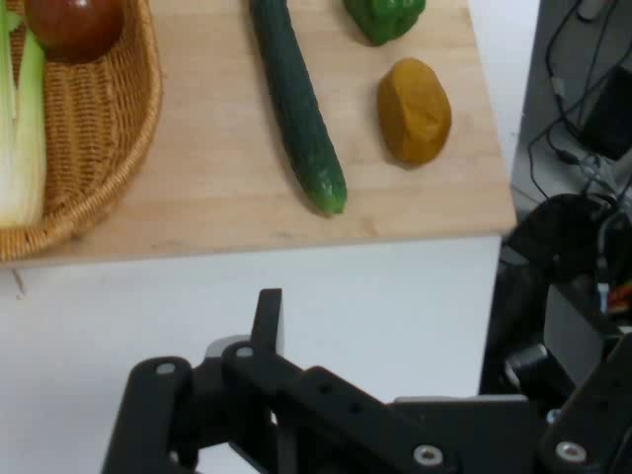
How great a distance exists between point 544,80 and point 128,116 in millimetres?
1438

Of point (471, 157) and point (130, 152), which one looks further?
point (471, 157)

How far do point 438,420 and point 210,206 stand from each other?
1.371 ft

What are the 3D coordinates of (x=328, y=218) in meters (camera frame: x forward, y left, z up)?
(0.520, -0.010, 0.015)

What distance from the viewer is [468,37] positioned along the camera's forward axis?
0.60m

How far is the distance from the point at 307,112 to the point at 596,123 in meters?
1.30

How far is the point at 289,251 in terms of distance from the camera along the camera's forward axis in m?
0.51

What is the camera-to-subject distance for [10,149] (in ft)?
1.51

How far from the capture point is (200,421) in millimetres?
132

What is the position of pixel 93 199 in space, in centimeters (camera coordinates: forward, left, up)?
(44.0, 16.3, 2.7)

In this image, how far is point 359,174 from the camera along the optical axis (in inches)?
21.14

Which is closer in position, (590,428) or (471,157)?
(590,428)

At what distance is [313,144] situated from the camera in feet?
1.65

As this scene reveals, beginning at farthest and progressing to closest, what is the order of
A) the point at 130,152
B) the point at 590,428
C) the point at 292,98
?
the point at 292,98, the point at 130,152, the point at 590,428

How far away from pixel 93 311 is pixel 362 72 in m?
0.33

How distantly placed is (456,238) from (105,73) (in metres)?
0.35

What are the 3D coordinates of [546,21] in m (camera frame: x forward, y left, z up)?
(1.747, -0.666, 0.624)

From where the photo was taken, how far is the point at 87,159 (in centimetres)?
50.6

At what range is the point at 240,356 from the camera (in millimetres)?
136

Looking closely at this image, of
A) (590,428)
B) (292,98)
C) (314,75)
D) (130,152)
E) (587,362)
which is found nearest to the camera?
(590,428)

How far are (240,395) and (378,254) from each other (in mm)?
397

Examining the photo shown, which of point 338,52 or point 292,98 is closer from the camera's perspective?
point 292,98

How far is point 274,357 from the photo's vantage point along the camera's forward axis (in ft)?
0.44
